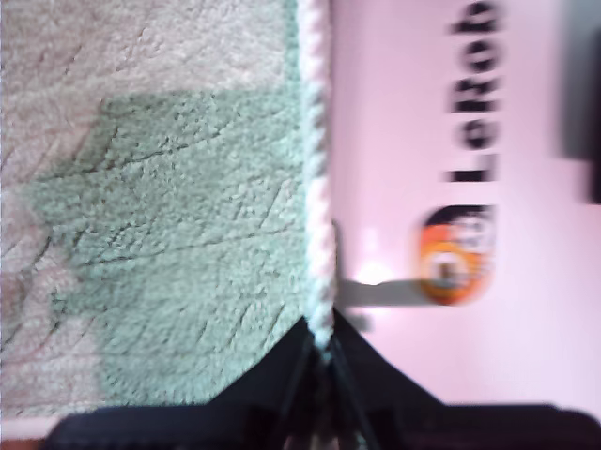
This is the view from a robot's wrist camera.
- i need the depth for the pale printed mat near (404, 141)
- 199 millimeters
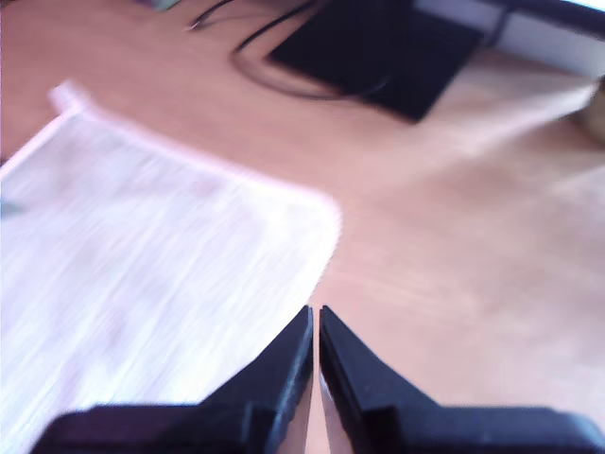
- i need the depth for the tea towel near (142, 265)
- 315 millimeters
